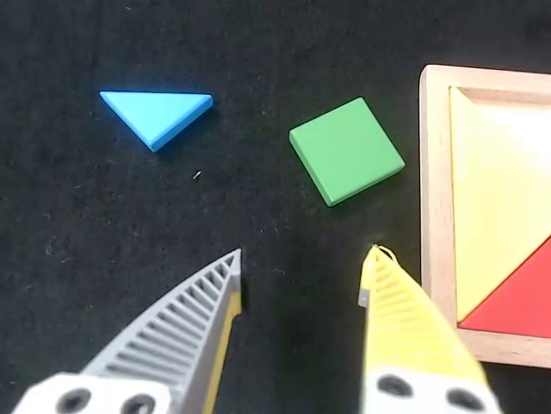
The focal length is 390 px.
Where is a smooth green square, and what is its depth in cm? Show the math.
Pixel: (347, 149)
Edges: (307, 172), (382, 129)
Apparent size = √((382 - 307)² + (172 - 129)²) = 86 px
Physical size ≈ 3.5 cm
Depth = focal length · physical size / apparent size = 390 · 3.5 / 86 = 15.9 cm
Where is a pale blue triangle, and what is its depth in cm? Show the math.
Pixel: (157, 114)
Edges: (155, 151), (156, 92)
Apparent size = √((156 - 155)² + (151 - 92)²) = 59 px
Physical size ≈ 2.5 cm
Depth = focal length · physical size / apparent size = 390 · 2.5 / 59 = 16.5 cm
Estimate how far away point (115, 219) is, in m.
0.16
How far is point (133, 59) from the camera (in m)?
0.18
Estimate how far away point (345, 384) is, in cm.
14.5
